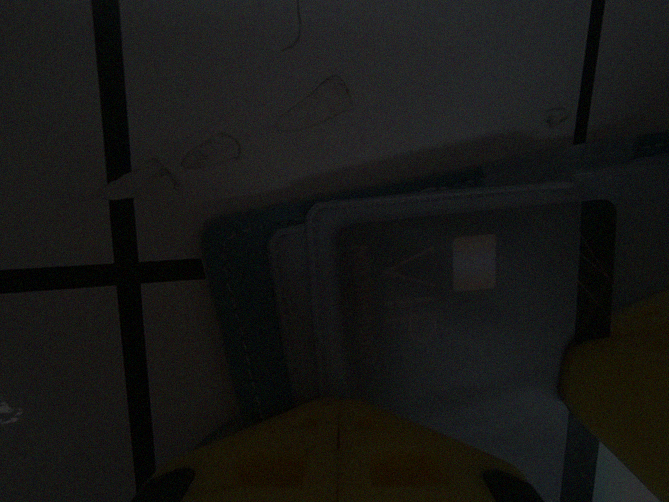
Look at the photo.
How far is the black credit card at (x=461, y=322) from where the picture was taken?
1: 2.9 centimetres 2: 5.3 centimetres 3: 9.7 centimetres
3

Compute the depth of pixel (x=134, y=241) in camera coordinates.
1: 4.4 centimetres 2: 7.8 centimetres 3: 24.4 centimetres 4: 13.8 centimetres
2

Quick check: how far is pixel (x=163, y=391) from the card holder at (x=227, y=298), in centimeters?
2.2 centimetres

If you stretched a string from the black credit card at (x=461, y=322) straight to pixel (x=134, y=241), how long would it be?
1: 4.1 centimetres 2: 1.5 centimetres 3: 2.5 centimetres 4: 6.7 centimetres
4

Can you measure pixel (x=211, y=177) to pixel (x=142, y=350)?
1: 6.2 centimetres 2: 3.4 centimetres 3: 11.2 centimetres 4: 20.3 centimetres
2

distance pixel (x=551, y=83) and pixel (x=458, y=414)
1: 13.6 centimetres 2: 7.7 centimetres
2

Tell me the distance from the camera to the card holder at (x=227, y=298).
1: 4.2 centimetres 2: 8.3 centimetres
2

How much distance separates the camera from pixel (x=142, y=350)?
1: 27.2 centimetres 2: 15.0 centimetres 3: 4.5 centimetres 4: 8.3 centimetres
4

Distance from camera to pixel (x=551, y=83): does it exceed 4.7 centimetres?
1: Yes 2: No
1

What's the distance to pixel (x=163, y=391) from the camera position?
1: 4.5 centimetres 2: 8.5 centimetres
2

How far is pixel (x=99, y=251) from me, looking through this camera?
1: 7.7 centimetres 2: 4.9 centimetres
1

